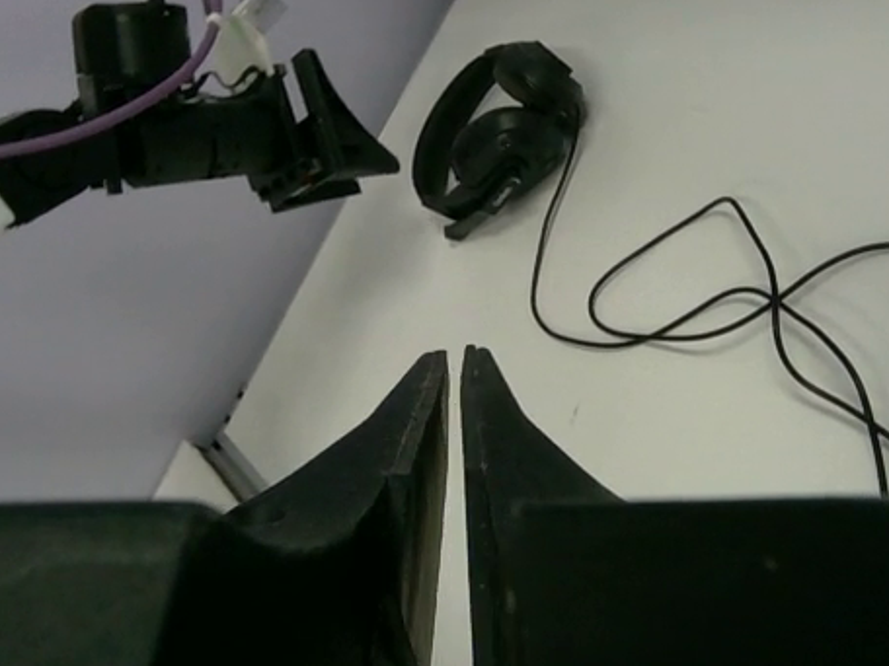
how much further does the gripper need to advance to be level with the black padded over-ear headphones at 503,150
~14.0 inches
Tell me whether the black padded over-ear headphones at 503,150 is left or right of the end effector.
Right
